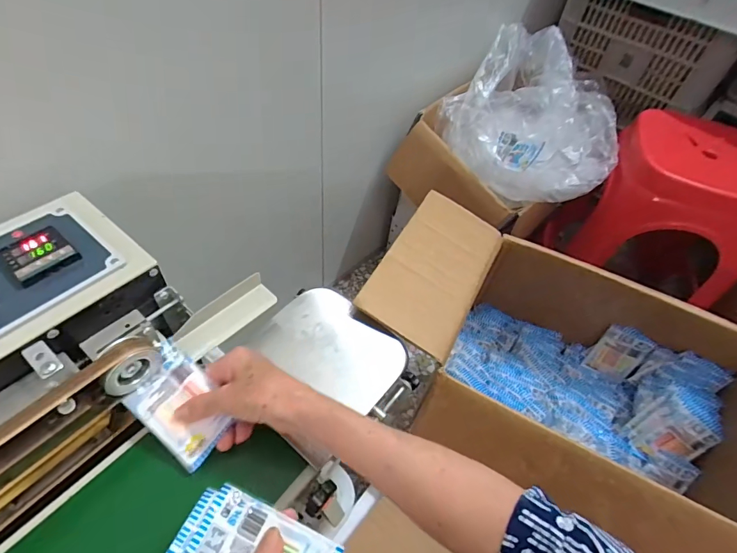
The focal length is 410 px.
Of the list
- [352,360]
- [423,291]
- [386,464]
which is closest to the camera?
[386,464]

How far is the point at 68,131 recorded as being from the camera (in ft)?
2.144

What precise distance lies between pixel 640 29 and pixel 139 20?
1052 mm

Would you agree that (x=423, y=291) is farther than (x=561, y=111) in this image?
No

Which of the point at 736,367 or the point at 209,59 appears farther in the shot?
the point at 209,59

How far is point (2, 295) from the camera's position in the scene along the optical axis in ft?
1.085

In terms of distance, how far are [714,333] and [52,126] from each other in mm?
1034

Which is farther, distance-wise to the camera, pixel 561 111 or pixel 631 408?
pixel 561 111

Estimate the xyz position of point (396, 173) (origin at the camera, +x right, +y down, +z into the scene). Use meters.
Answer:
(0.059, -0.218, 0.859)

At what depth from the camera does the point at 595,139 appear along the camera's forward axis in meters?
0.834

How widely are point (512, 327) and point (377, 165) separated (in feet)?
1.461

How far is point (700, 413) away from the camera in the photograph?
0.576 m

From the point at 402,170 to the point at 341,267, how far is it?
0.971ft

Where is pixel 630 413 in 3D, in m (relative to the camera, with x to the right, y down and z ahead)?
(0.412, 0.216, 0.639)

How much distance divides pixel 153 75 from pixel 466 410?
2.406 ft

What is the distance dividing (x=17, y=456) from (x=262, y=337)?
229 mm

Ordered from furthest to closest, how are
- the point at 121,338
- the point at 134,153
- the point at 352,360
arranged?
the point at 134,153 → the point at 352,360 → the point at 121,338

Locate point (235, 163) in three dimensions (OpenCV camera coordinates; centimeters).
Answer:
(-25.3, -21.4, 77.1)

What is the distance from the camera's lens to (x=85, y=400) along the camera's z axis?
0.342 meters

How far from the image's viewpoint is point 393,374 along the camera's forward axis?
17.53 inches

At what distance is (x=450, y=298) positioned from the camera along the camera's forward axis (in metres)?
0.521

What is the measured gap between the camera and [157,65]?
70.1 cm

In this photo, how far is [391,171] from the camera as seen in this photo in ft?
2.855
